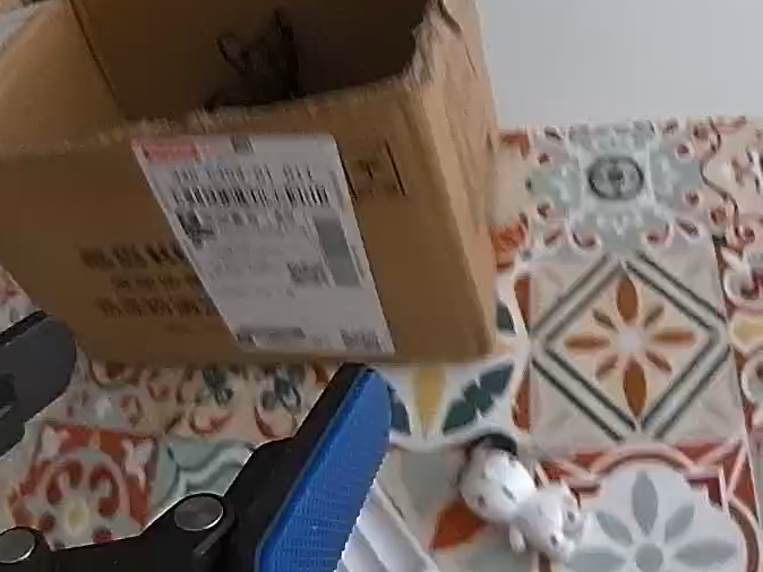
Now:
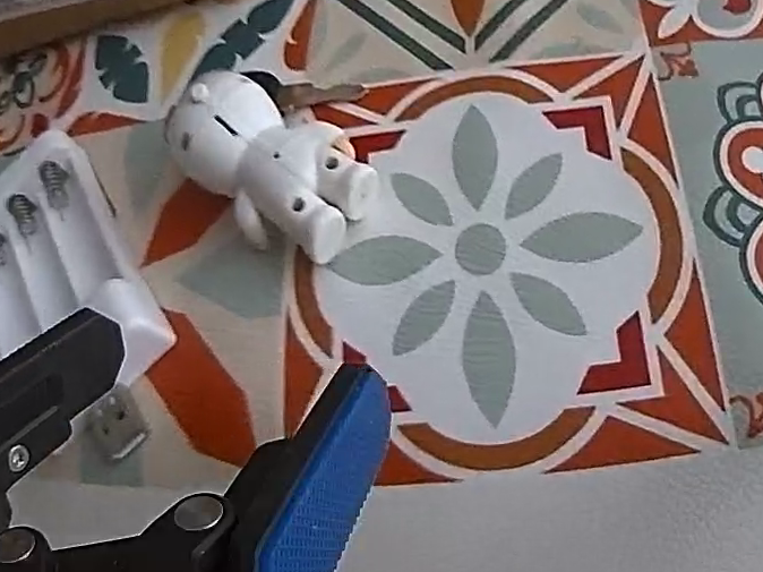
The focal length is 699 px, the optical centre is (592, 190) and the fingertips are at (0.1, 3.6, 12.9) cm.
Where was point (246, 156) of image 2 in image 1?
[520, 510]
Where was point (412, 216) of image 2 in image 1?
[609, 538]
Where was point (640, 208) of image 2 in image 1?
[737, 537]
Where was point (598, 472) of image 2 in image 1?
out of view
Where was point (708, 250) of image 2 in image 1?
out of view
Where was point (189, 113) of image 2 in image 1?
[482, 483]
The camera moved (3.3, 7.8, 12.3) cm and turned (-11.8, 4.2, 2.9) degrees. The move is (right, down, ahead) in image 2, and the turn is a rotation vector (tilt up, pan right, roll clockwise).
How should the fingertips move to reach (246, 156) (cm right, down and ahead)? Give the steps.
In image 1: (520, 510)
Lens distortion: too large to triangulate
Depth ≈ 13.7 cm
Right of the camera ≈ -7.4 cm
Down from the camera ≈ -0.7 cm
From the fingertips = (right, down, depth) - fingertips = (-7.4, -0.7, 13.7) - (0.1, 3.6, 12.9) = (-7.5, -4.3, 0.8) cm
Between the fingers? no
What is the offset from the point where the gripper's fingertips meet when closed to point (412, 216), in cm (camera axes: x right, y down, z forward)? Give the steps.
In image 1: (609, 538)
Lens distortion: large, but it has little effect on this depth
Without the rotation = (609, 538) rotated by (11.8, -4.2, -2.9) degrees = (571, 373)
Shift in x = 571 - 412 = 159 px
Pixels from centre = 571 - 592 = -21 px
Depth = (focal length × move right - pixels from centre × move ahead) / shift = (699 × 3.3 - (-21) × 12.3) / 159 = (2306.7 - (-258.3)) / 159 = 2565 / 159 = 16.1 cm
Right of the camera = (x - centre x) × depth / focal length = (412 - 592) × 16.1 / 699 = -4.1 cm
Down from the camera = (y - centre y) × depth / focal length = (216 - 190) × 16.1 / 699 = 0.6 cm
From the fingertips = (right, down, depth) - fingertips = (-4.1, 0.6, 16.1) - (0.1, 3.6, 12.9) = (-4.2, -3.0, 3.2) cm
Between the fingers? no
